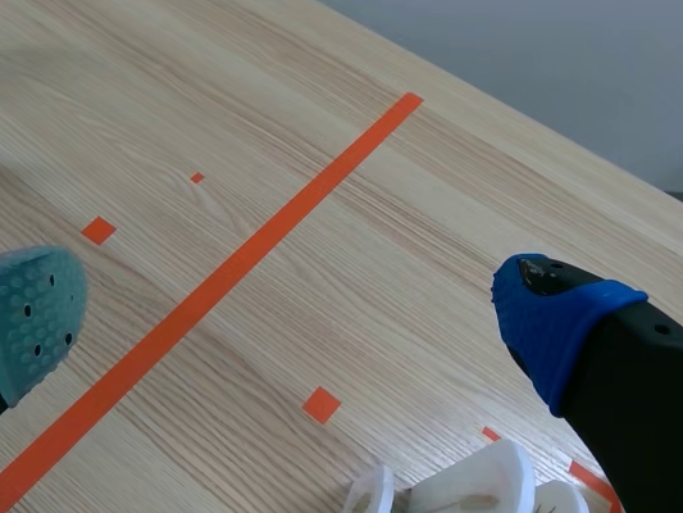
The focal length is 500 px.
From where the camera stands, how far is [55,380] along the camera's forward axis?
32.1cm

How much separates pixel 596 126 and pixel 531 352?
138.7cm

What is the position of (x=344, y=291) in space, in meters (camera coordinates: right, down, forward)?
(0.002, 0.028, 0.394)

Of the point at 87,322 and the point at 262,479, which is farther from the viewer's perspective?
the point at 87,322

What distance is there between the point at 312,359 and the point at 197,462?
100mm

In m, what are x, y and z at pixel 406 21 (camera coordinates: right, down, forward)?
(0.129, -0.466, 0.988)

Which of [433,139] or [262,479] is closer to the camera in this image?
[262,479]

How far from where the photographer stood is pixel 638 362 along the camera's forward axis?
7.6 centimetres

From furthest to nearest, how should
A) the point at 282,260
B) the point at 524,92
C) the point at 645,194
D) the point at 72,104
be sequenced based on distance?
the point at 524,92, the point at 645,194, the point at 72,104, the point at 282,260

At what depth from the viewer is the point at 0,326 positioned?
0.281 feet

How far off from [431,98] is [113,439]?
0.436m

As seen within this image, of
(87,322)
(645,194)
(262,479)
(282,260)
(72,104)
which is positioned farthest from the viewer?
(645,194)

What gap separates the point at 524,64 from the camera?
1.103 meters

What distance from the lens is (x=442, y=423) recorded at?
35.1 centimetres

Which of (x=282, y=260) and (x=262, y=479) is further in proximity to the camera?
(x=282, y=260)

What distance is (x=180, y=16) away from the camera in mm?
544

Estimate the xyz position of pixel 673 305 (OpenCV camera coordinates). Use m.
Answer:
(0.292, 0.044, 0.441)

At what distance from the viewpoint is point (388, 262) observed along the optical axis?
415 mm

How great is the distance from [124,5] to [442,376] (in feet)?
1.661

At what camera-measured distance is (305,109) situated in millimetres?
496

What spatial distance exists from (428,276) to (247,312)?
5.88 inches

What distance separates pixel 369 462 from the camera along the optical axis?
32.8 centimetres

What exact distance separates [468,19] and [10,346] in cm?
107.5
